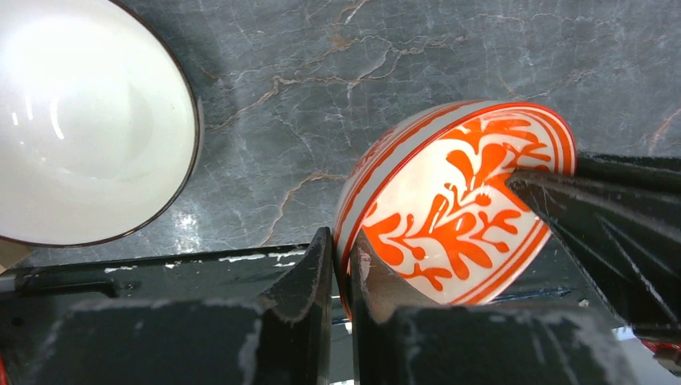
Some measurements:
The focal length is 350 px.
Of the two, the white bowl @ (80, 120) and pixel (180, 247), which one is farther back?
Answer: pixel (180, 247)
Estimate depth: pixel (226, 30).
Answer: Estimated at 20.4 centimeters.
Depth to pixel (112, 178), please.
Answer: It's 18.8 centimeters away.
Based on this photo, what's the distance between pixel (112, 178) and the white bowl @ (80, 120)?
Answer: It's about 3.3 centimeters.
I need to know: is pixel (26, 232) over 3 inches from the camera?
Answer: yep
